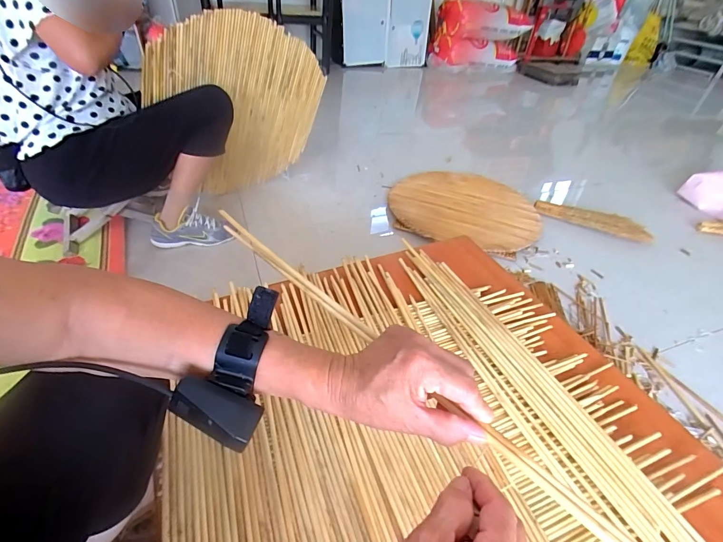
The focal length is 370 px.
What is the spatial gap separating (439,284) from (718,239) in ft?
4.793

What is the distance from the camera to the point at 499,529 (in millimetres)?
226

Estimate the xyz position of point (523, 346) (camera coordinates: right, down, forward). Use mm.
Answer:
(284, 133, 639)

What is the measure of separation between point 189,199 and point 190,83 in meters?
0.326

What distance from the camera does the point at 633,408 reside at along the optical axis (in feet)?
1.850

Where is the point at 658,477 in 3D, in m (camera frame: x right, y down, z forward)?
(0.392, 0.273, 0.483)

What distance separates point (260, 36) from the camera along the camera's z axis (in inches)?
40.65

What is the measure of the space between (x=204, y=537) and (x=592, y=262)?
4.433 ft

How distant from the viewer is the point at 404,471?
1.520ft

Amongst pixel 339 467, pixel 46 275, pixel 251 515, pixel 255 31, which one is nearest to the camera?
pixel 46 275

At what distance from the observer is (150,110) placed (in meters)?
0.956

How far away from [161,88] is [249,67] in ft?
0.831

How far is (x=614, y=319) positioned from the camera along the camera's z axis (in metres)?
1.067

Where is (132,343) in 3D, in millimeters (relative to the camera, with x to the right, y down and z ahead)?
(-188, 59, 300)

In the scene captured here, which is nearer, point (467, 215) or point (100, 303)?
point (100, 303)

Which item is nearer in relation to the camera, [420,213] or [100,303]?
[100,303]

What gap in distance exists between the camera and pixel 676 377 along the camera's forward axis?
3.050 ft

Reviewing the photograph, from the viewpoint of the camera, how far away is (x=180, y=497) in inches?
16.68

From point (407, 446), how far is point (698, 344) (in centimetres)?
102.5

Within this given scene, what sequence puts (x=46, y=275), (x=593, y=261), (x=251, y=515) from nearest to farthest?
1. (x=46, y=275)
2. (x=251, y=515)
3. (x=593, y=261)

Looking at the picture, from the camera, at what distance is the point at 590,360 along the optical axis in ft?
2.069

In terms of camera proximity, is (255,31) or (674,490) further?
(255,31)

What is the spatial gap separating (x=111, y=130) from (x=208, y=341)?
860 millimetres
